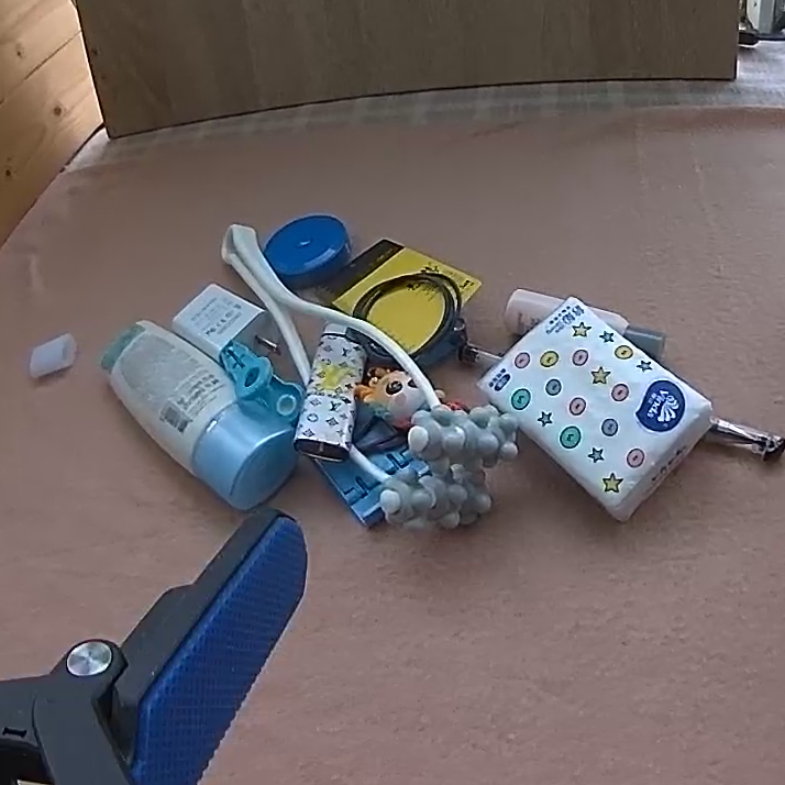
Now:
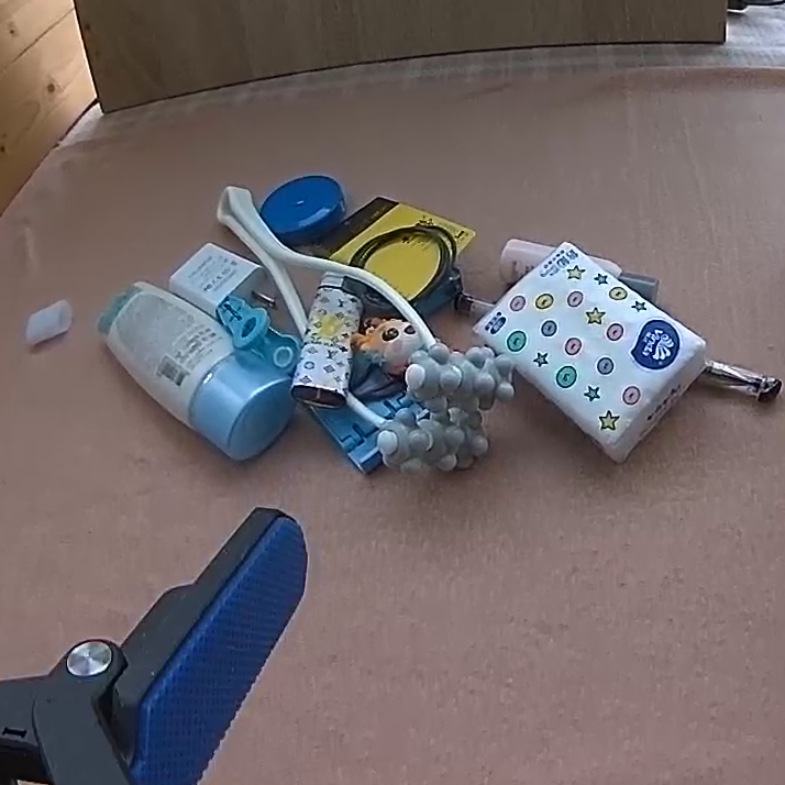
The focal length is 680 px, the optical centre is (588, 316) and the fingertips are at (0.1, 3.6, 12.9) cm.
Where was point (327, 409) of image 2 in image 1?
[330, 462]
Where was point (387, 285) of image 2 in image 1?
[389, 339]
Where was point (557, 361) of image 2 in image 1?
[562, 421]
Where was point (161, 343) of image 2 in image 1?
[164, 387]
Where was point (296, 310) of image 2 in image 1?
[299, 358]
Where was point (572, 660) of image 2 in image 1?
[574, 715]
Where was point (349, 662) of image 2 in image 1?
[354, 711]
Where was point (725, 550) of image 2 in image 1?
[727, 608]
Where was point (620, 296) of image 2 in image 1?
[626, 354]
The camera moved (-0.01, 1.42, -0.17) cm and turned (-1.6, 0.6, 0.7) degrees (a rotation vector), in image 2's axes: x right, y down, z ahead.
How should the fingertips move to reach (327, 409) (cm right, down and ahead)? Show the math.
Same point in image 1: (330, 462)
Lens distortion: too large to triangulate
Depth by eye ~ 25.7 cm
Right of the camera ~ -10.5 cm
Down from the camera ~ 3.8 cm
From the fingertips = (right, down, depth) - fingertips = (-10.5, 3.8, 25.7) - (0.1, 3.6, 12.9) = (-10.6, 0.2, 12.8) cm
Would closing now pinch that exact spot? no
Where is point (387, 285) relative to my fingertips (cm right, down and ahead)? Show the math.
Same point in image 1: (389, 339)
Lens distortion: small
Without the rotation = (389, 339) rotated by (1.6, -0.6, -0.7) degrees = (382, 323)
Disparity in y = 323 - 285 = 38 px
Pixels from centre = 323 - 316 = 7 px
Depth = (focal length * move down - pixels from centre * move ahead) / disparity = (680 * 1.42 - 7 * (-0.17)) / 38 = (965.6 - (-1.19)) / 38 = 966.79 / 38 = 25.4 cm
Right of the camera ~ -7.8 cm
Down from the camera ~ -1.2 cm
From the fingertips = (right, down, depth) - fingertips = (-7.8, -1.2, 25.4) - (0.1, 3.6, 12.9) = (-7.9, -4.8, 12.5) cm
Would closing now pinch that exact spot? no
